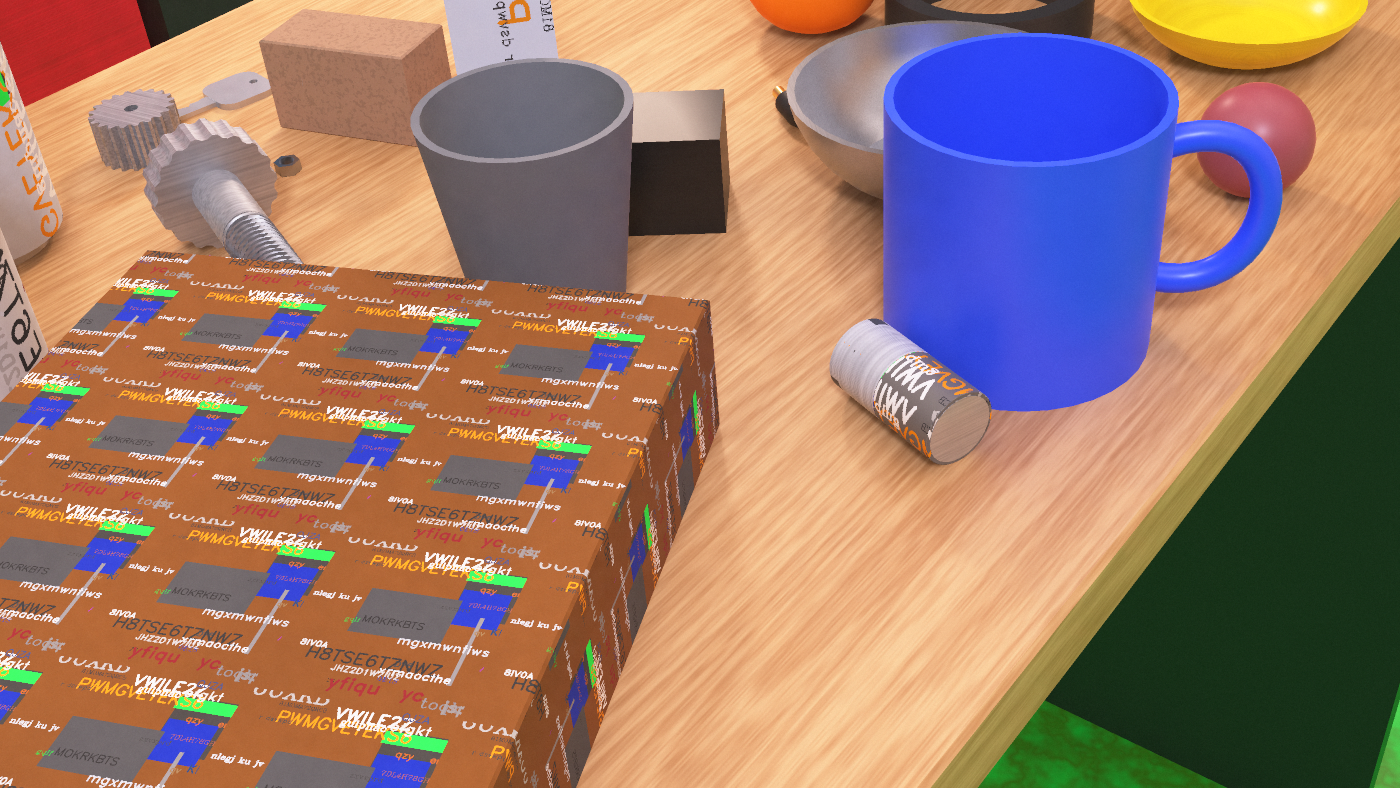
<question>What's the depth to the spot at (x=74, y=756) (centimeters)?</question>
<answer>About 35.6 centimetres</answer>
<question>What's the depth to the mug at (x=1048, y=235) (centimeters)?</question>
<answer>About 46.9 centimetres</answer>
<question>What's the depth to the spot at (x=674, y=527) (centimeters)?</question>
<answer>About 47.1 centimetres</answer>
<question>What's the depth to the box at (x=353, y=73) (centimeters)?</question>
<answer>About 67.0 centimetres</answer>
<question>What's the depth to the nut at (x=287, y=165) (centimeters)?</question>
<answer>About 66.6 centimetres</answer>
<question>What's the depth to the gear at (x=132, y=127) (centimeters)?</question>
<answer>About 67.2 centimetres</answer>
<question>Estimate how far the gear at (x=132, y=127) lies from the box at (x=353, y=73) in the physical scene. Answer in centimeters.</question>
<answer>About 9.7 centimetres</answer>
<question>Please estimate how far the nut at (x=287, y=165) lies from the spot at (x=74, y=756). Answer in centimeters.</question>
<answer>About 35.9 centimetres</answer>
